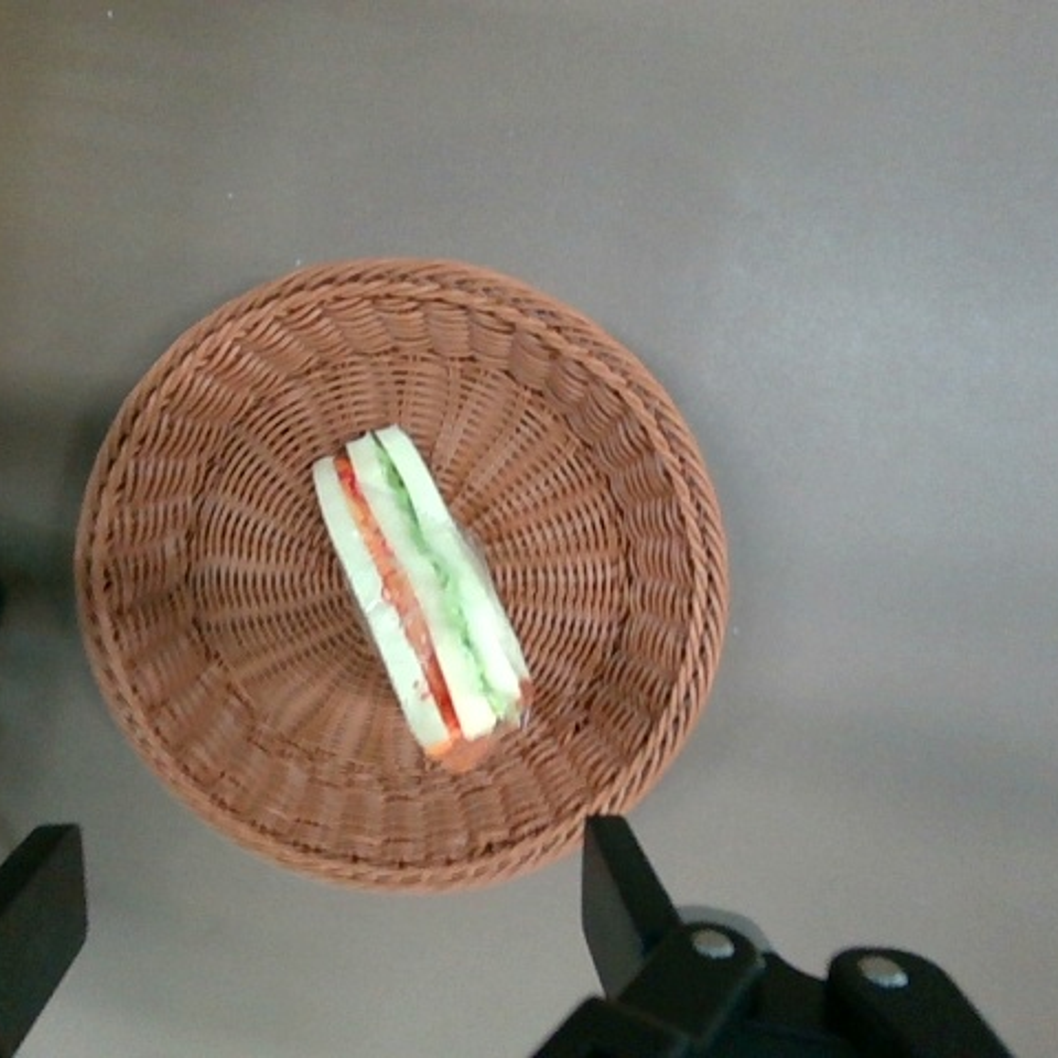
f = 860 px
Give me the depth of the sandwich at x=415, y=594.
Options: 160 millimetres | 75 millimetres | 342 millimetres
342 millimetres
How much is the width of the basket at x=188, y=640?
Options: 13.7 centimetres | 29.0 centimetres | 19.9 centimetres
29.0 centimetres
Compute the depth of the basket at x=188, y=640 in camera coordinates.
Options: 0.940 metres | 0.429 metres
0.429 metres
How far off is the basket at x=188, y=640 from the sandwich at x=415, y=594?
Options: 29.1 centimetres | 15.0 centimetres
15.0 centimetres
